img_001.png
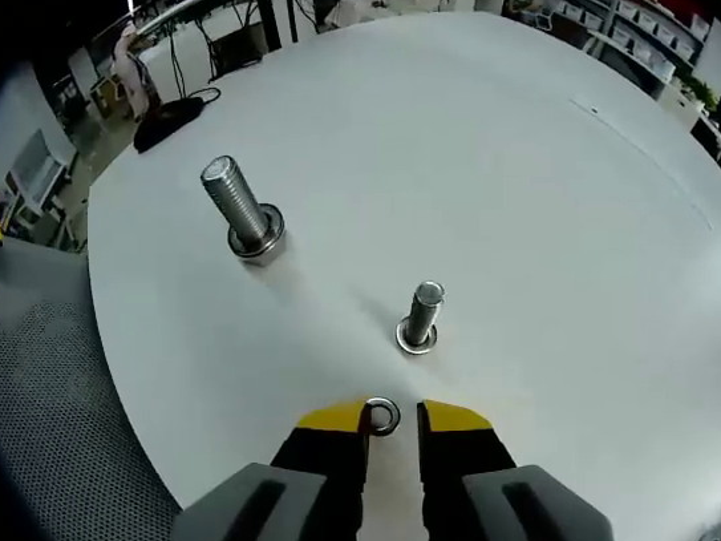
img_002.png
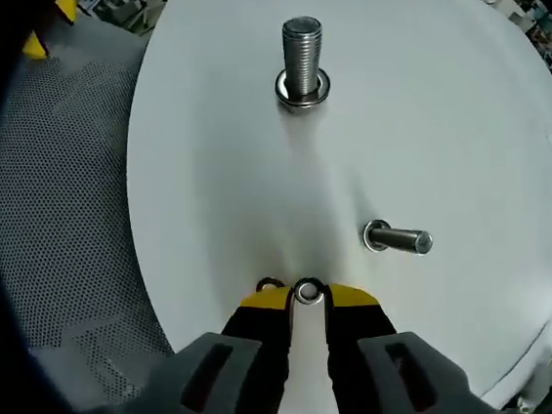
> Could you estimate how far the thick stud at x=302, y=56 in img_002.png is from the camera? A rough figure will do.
82 millimeters
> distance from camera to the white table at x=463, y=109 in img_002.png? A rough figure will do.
114 millimeters
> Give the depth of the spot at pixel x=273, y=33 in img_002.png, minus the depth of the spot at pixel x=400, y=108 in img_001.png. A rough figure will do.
-88 millimeters
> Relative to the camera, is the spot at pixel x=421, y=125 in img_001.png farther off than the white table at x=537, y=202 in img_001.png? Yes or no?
Yes
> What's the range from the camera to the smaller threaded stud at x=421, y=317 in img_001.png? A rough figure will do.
93 millimeters
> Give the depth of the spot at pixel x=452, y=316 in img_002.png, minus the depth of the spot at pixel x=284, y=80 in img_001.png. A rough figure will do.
-183 millimeters
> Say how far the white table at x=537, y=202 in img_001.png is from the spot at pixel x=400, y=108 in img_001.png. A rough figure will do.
150 millimeters
